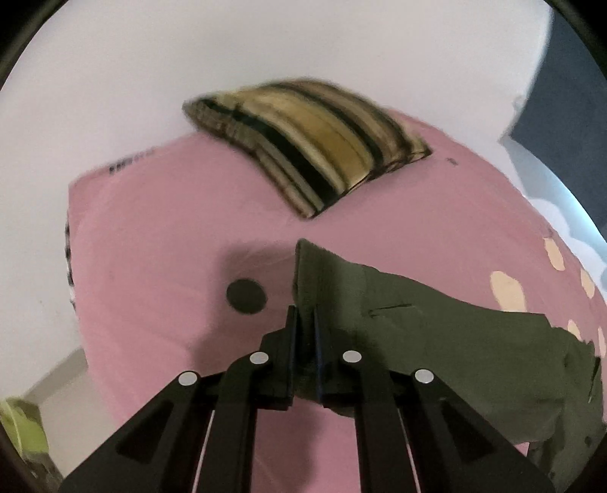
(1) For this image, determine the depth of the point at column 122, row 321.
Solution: around 6 inches
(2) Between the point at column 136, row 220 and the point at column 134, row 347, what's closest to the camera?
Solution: the point at column 134, row 347
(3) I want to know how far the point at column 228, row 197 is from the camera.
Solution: around 11 inches
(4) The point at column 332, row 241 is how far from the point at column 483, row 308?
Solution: around 8 inches
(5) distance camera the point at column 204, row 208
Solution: around 10 inches
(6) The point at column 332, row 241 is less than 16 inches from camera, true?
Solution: yes
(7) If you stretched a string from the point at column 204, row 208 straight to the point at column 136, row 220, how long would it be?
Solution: around 4 inches
